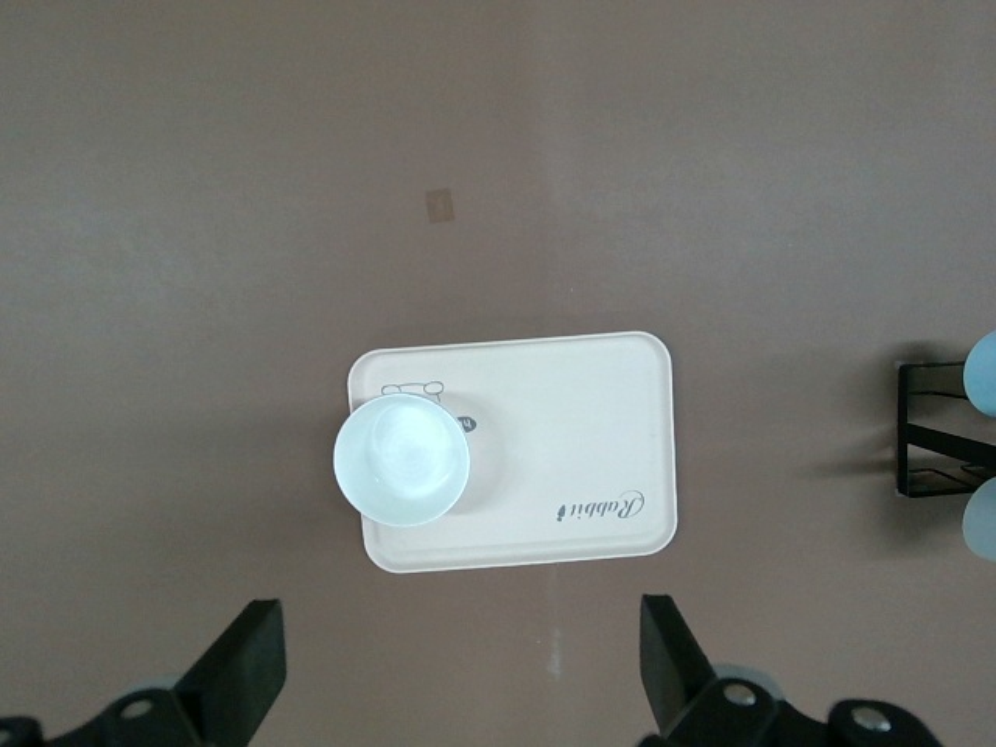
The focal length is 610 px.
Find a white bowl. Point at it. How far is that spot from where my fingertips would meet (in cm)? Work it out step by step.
Where the fingertips would meet: at (465, 608), depth ≈ 16.4 cm
White bowl: at (402, 458), depth ≈ 56.9 cm
Forward = object depth − fingertip depth = 56.9 − 16.4 = 40.5 cm
Right of the fingertips ≈ -8.4 cm
Down from the fingertips ≈ 1.1 cm
Total distance = √(forward² + right² + down²) = √(40.5² + (-8.4)² + 1.1²) = 41.4 cm
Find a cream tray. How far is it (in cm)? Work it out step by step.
Position in the image: (590, 420)
Edges: (507, 342), (523, 564)
Size in the image = √((523 − 507)² + (564 − 342)²) = 223 px
Real size ≈ 22.0 cm
Distance = focal length × real size / size in the image = 610 × 22.0 / 223 = 60.2 cm
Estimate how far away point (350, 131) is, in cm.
54.8
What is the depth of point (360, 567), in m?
0.60
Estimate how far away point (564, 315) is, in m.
0.57
